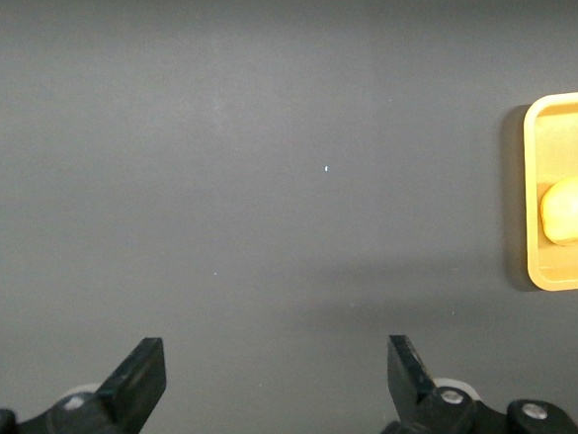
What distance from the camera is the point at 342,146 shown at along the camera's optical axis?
526 millimetres

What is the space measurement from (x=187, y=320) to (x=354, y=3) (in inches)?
19.65

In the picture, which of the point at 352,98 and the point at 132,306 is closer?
the point at 352,98

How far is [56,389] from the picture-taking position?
58.5 cm

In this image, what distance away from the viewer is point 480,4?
497 mm

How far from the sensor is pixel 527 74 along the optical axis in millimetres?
506

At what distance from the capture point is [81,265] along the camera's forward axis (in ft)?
1.836

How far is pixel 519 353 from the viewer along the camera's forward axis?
21.67 inches

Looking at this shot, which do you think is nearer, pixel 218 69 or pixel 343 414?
pixel 218 69

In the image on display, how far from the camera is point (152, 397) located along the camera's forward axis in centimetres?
14.1

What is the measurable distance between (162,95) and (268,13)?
180mm

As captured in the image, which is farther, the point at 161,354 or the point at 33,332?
the point at 33,332

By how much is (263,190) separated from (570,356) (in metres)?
0.514

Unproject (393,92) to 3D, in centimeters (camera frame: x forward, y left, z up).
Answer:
(51.5, -14.3, 16.9)

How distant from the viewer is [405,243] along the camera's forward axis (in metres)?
0.539

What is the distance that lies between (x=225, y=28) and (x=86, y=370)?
53.4 centimetres

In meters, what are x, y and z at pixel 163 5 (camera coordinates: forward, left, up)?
(0.513, 0.167, 0.283)

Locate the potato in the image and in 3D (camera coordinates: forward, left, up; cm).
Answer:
[570, 210], at (47.3, -36.0, 0.9)
